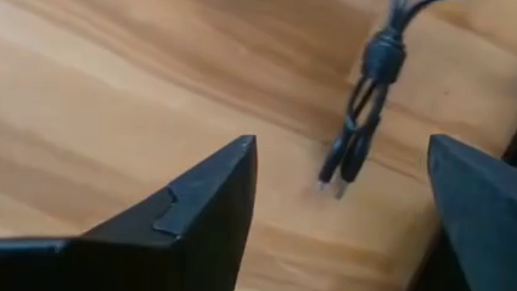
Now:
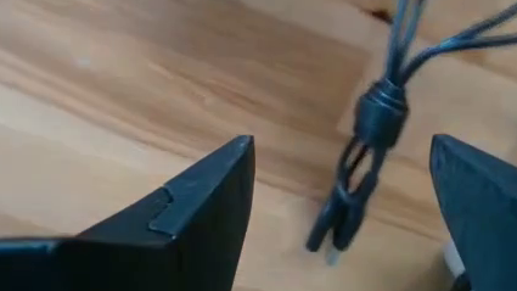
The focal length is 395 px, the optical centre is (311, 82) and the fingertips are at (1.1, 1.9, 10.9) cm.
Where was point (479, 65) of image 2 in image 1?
[466, 29]
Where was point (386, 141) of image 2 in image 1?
[388, 76]
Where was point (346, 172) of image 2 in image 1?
[353, 114]
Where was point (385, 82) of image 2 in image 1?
[388, 30]
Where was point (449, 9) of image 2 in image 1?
out of view
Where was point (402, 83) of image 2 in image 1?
[401, 29]
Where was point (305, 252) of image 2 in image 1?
[316, 190]
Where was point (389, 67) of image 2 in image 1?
[391, 19]
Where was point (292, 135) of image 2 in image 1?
[308, 84]
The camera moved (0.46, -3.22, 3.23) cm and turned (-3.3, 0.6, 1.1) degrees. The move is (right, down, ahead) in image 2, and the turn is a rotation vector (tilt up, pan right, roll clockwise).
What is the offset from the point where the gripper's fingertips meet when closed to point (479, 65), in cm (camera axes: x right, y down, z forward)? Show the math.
In image 1: (466, 29)
Lens distortion: small
With the camera's turn undone = (466, 29) rotated by (3.3, -0.6, -1.1) degrees = (461, 3)
Disparity in y = 3 - 65 = -62 px
Pixels from centre = 3 - 82 = -79 px
Depth = (focal length * move down - pixels from centre * move ahead) / disparity = (395 * (-3.22) - (-79) * 3.23) / (-62) = (-1271.9 - (-255.17)) / (-62) = -1016.73 / (-62) = 16.4 cm
Right of the camera = (x - centre x) * depth / focal length = (479 - 311) * 16.4 / 395 = 7.0 cm
Down from the camera = (y - centre y) * depth / focal length = (65 - 82) * 16.4 / 395 = -0.7 cm
From the fingertips = (right, down, depth) - fingertips = (7.0, -0.7, 16.4) - (1.1, 1.9, 10.9) = (5.9, -2.6, 5.5) cm
Is that point where the fingertips would close? no
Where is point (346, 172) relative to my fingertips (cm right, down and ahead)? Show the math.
In image 1: (353, 114)
Lens distortion: small
With the camera's turn undone = (353, 114) rotated by (3.3, -0.6, -1.1) degrees = (349, 90)
Disparity in y = 90 - 172 = -82 px
Pixels from centre = 90 - 82 = 8 px
Depth = (focal length * move down - pixels from centre * move ahead) / disparity = (395 * (-3.22) - 8 * 3.23) / (-82) = (-1271.9 - 25.84) / (-82) = -1297.74 / (-82) = 15.8 cm
Right of the camera = (x - centre x) * depth / focal length = (346 - 311) * 15.8 / 395 = 1.4 cm
Down from the camera = (y - centre y) * depth / focal length = (172 - 82) * 15.8 / 395 = 3.6 cm
From the fingertips = (right, down, depth) - fingertips = (1.4, 3.6, 15.8) - (1.1, 1.9, 10.9) = (0.3, 1.7, 4.9) cm
Is that point where the fingertips would close? no
